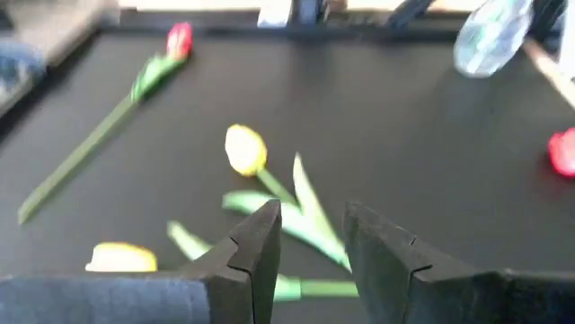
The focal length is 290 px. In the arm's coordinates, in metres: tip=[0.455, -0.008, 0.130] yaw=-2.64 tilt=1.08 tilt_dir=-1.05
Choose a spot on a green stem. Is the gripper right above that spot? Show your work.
Green stem: pixel (266, 178)
Where the gripper would land: (310, 315)
Offset right in the image ≈ -0.037 m
Offset up in the image ≈ 0.122 m
Image right, in the arm's axes = (cos(yaw), sin(yaw)) = (cos(-2.64), sin(-2.64)) = (-0.877, -0.481)
Image up, in the arm's axes = (-sin(yaw), cos(yaw)) = (0.481, -0.877)
Move = offset right × image right + offset up × image up = -0.037 × (-0.877, -0.481) + 0.122 × (0.481, -0.877) = (0.091, -0.089) m
New position = tip + move = (0.455, -0.008) + (0.091, -0.089) = (0.546, -0.097) m
Distance to move = √(0.091² + (-0.089)²) = 0.127 m
Lined up (within 0.02 m)? 0.127 ≥ 0.02, so no
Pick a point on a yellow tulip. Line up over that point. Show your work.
Yellow tulip: pixel (119, 256)
Where the gripper would land: (310, 315)
Offset right in the image ≈ -0.139 m
Offset up in the image ≈ 0.032 m
Image right, in the arm's axes = (cos(yaw), sin(yaw)) = (cos(-2.64), sin(-2.64)) = (-0.877, -0.481)
Image up, in the arm's axes = (-sin(yaw), cos(yaw)) = (0.481, -0.877)
Move = offset right × image right + offset up × image up = -0.139 × (-0.877, -0.481) + 0.032 × (0.481, -0.877) = (0.137, 0.039) m
New position = tip + move = (0.455, -0.008) + (0.137, 0.039) = (0.592, 0.031) m
Distance to move = √(0.137² + 0.039²) = 0.142 m
Already lined up (within 0.02 m)? 0.142 ≥ 0.02, so no
